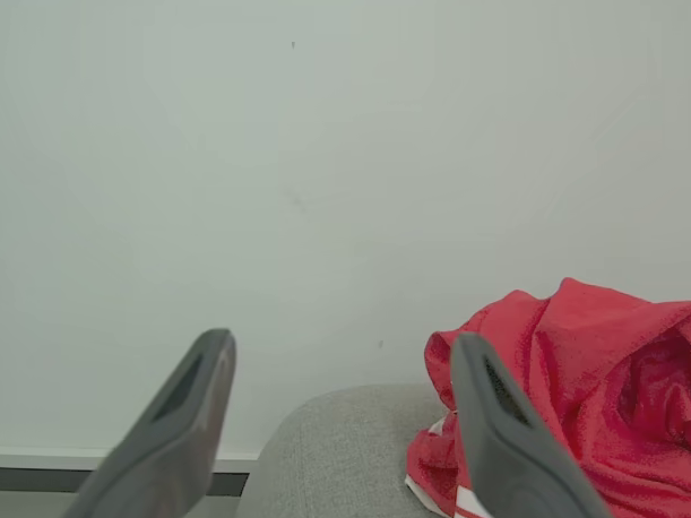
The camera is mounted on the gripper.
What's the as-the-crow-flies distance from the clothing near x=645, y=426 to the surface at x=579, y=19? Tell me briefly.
Roughly 48.1 cm.
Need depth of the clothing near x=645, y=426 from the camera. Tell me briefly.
Roughly 28.0 cm from the viewpoint.
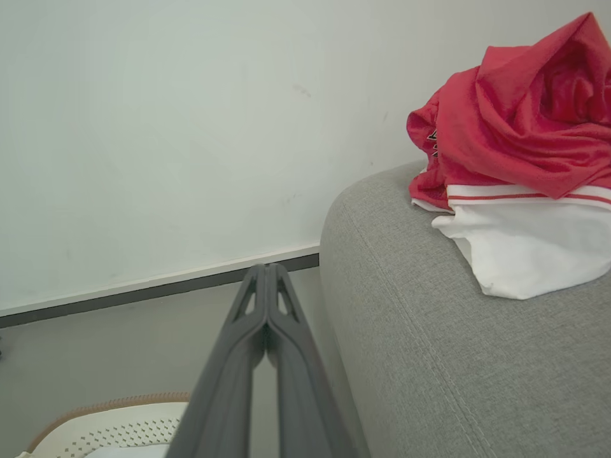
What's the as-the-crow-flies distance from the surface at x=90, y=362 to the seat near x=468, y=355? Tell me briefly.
Roughly 78.6 cm.
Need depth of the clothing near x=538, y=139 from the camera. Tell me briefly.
Roughly 24.8 cm from the viewpoint.
